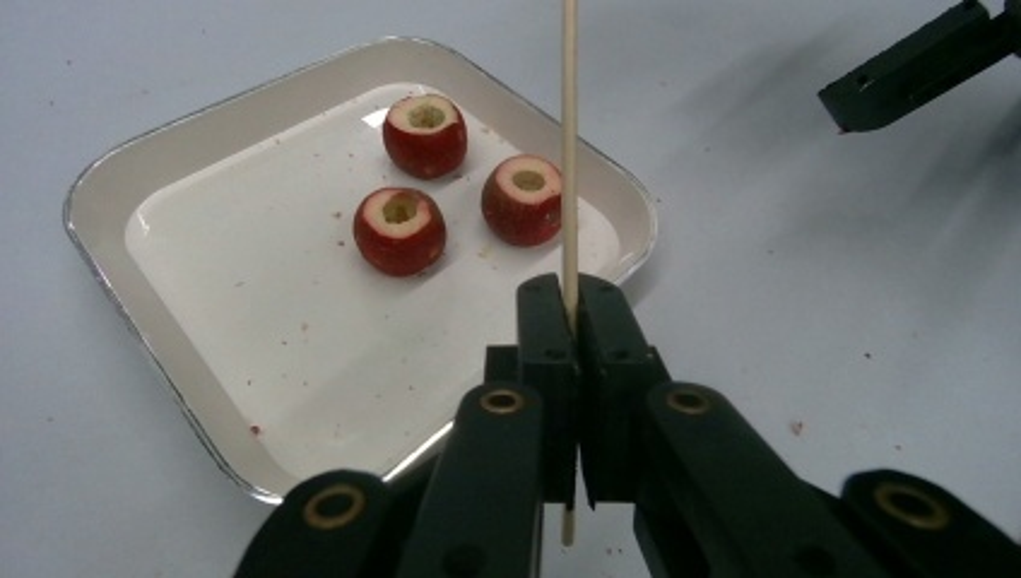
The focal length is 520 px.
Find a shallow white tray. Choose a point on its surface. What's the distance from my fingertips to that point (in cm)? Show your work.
Where the fingertips would meet: at (555, 323), depth ≈ 11.4 cm
Shallow white tray: at (316, 355), depth ≈ 15.5 cm
Ahead = object depth - fingertip depth = 15.5 - 11.4 = 4.1 cm
Right of the fingertips ≈ -6.7 cm
Down from the fingertips ≈ 1.2 cm
Straight-line distance = sqrt(ahead^2 + right^2 + down^2) = sqrt(4.1^2 + (-6.7)^2 + 1.2^2) = 7.9 cm
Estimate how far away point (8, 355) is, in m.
0.152
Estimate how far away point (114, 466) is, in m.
0.137
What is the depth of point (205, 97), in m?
0.220
